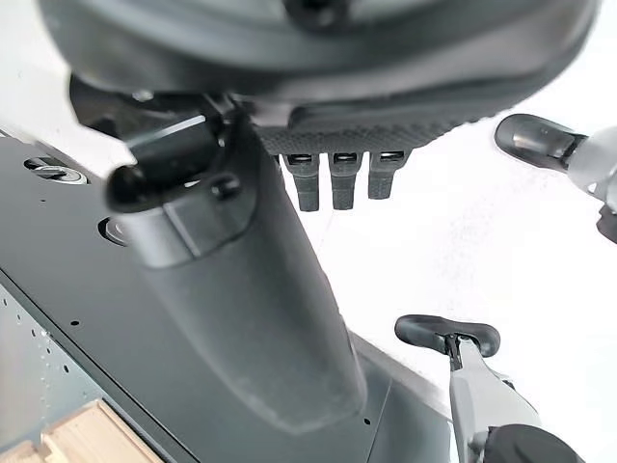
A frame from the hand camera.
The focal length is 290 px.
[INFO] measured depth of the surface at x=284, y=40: 1.6 inches
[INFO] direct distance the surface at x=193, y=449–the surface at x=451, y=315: 18.8 inches
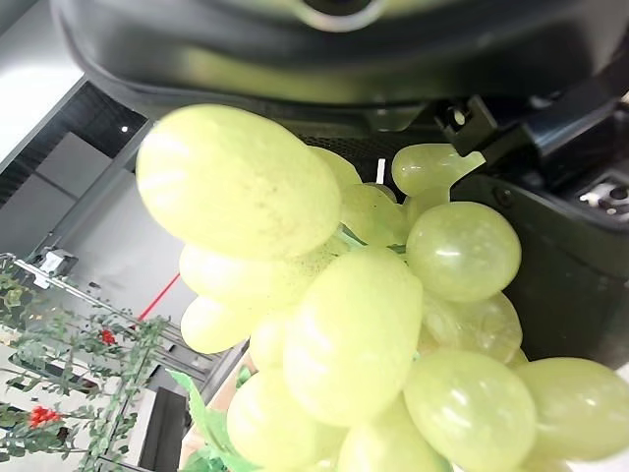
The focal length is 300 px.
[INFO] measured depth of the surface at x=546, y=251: 2.2 inches
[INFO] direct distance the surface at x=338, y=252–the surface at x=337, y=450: 1.6 inches
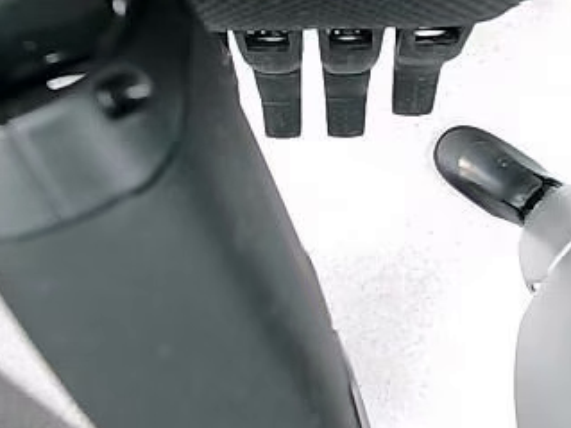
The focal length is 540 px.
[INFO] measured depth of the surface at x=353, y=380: 3.3 inches
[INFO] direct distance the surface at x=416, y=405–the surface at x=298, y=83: 19.7 inches
